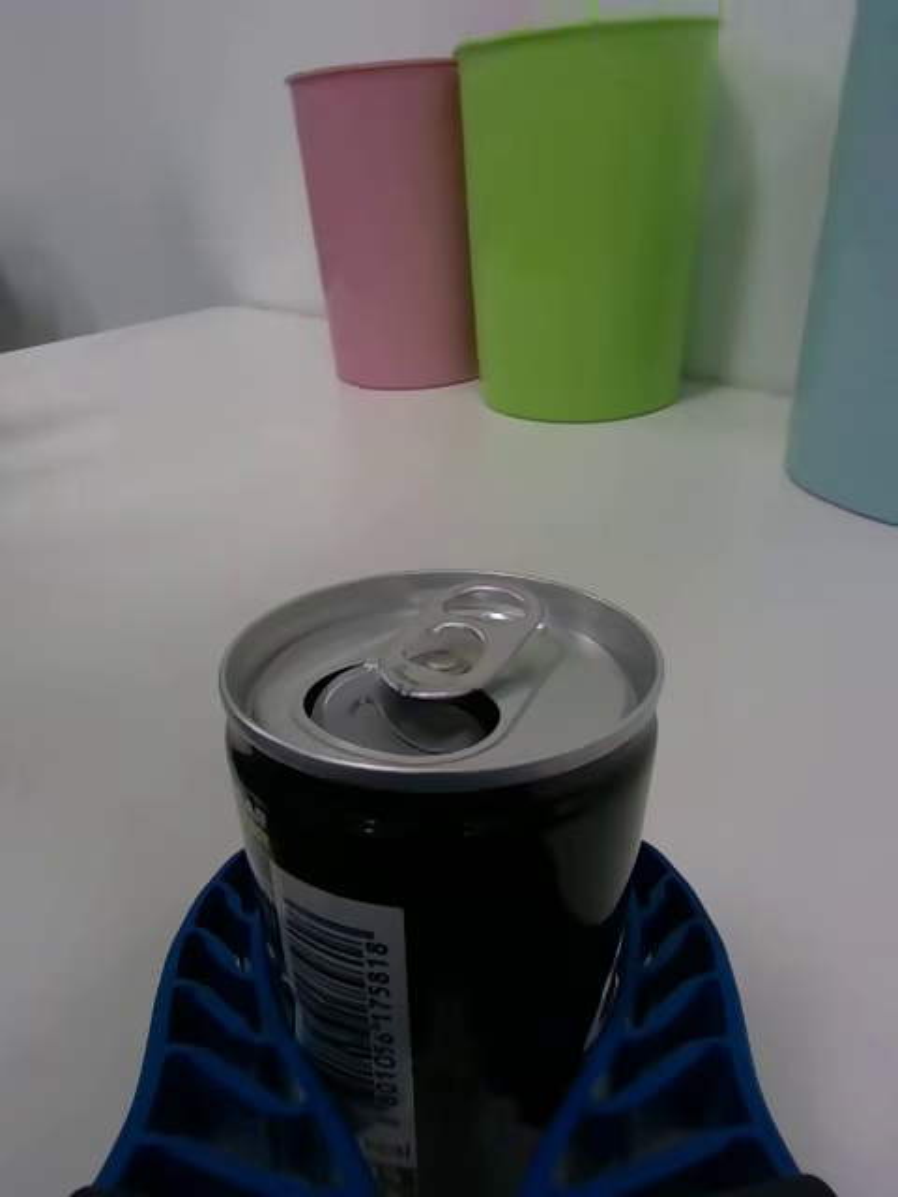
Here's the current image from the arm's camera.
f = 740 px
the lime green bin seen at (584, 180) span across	5.6 inches
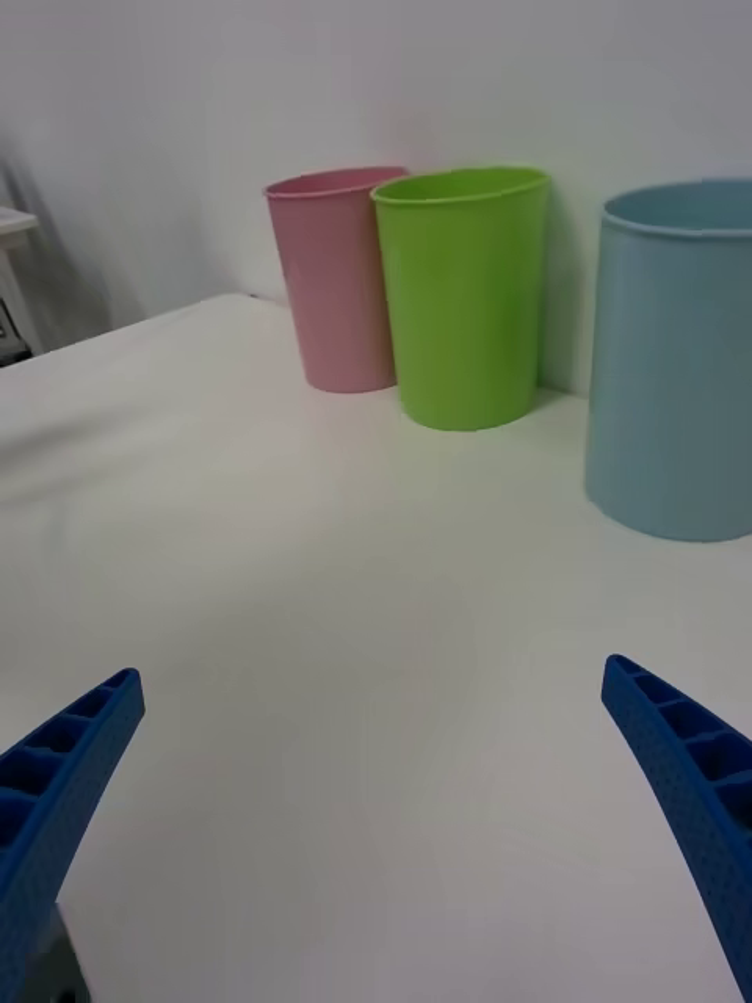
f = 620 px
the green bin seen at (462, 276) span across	5.8 inches
